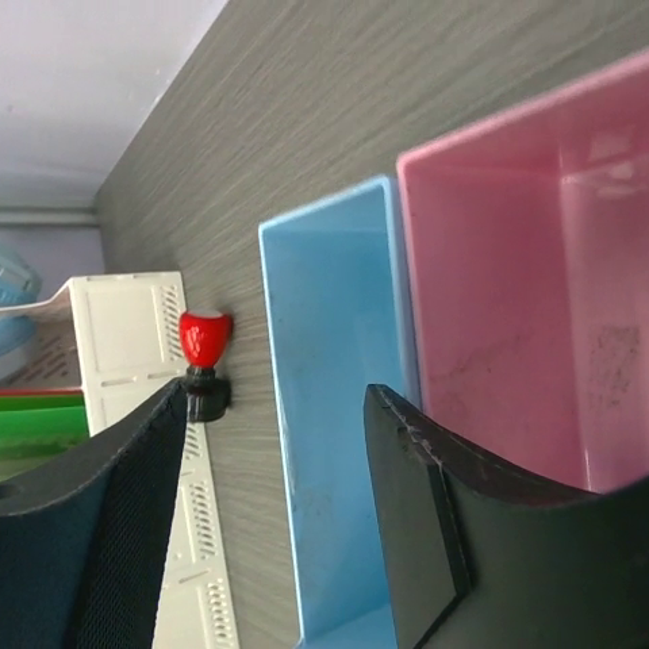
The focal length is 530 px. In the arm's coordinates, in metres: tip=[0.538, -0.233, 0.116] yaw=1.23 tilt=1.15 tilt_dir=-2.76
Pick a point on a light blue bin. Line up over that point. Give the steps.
Light blue bin: pixel (331, 253)
Where the gripper would land: (485, 358)
Offset right in the image ≈ -0.053 m
Offset up in the image ≈ 0.039 m
Image right, in the arm's axes = (cos(yaw), sin(yaw)) = (cos(1.23), sin(1.23)) = (0.334, 0.942)
Image up, in the arm's axes = (-sin(yaw), cos(yaw)) = (-0.942, 0.334)
Move = offset right × image right + offset up × image up = -0.053 × (0.334, 0.942) + 0.039 × (-0.942, 0.334) = (-0.054, -0.037) m
New position = tip + move = (0.538, -0.233) + (-0.054, -0.037) = (0.484, -0.270) m
Length of the move = √((-0.054)² + (-0.037)²) = 0.065 m
Already lined up (within 0.02 m)? 0.065 ≥ 0.02, so no
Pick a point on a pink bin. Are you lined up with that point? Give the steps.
Pink bin: pixel (565, 217)
Where the gripper would land: (485, 358)
Offset right in the image ≈ 0.030 m
Offset up in the image ≈ 0.051 m
Image right, in the arm's axes = (cos(yaw), sin(yaw)) = (cos(1.23), sin(1.23)) = (0.334, 0.942)
Image up, in the arm's axes = (-sin(yaw), cos(yaw)) = (-0.942, 0.334)
Move = offset right × image right + offset up × image up = 0.030 × (0.334, 0.942) + 0.051 × (-0.942, 0.334) = (-0.038, 0.045) m
New position = tip + move = (0.538, -0.233) + (-0.038, 0.045) = (0.500, -0.188) m
Length of the move = √((-0.038)² + 0.045²) = 0.059 m
Lined up (within 0.02 m)? 0.059 ≥ 0.02, so no
